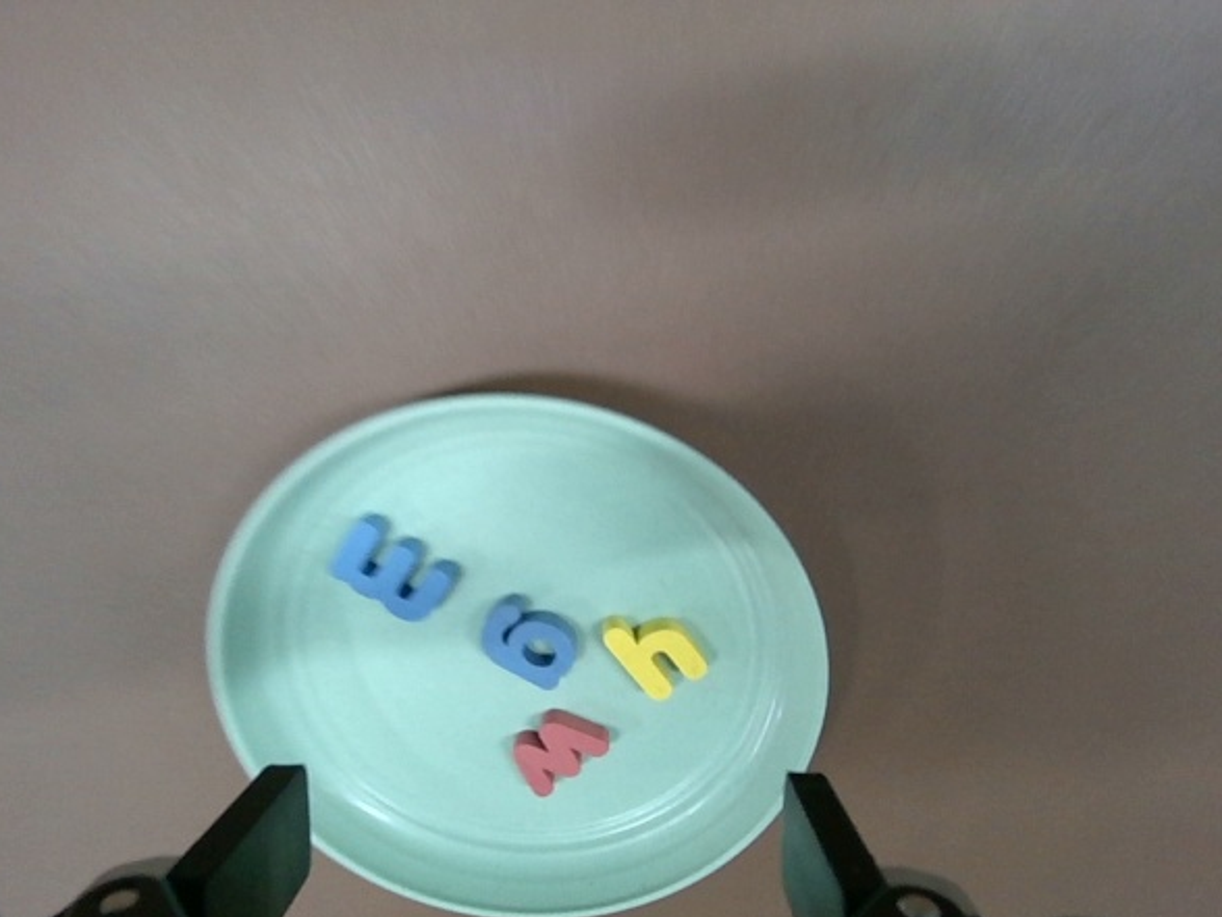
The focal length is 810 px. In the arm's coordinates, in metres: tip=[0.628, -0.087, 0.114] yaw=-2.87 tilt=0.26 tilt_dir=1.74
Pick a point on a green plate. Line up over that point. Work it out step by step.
Green plate: pixel (616, 500)
Where the gripper would land: (576, 577)
Offset right in the picture ≈ 0.014 m
Offset up in the picture ≈ 0.028 m
Picture right, in the arm's axes = (cos(yaw), sin(yaw)) = (cos(-2.87), sin(-2.87)) = (-0.963, -0.268)
Picture up, in the arm's axes = (-sin(yaw), cos(yaw)) = (0.268, -0.963)
Move = offset right × picture right + offset up × picture up = 0.014 × (-0.963, -0.268) + 0.028 × (0.268, -0.963) = (-0.006, -0.031) m
Goal = tip + move = (0.628, -0.087) + (-0.006, -0.031) = (0.622, -0.118) m
Distance to move = √((-0.006)² + (-0.031)²) = 0.032 m
Lined up before the move (within 0.02 m)? 0.032 ≥ 0.02, so no
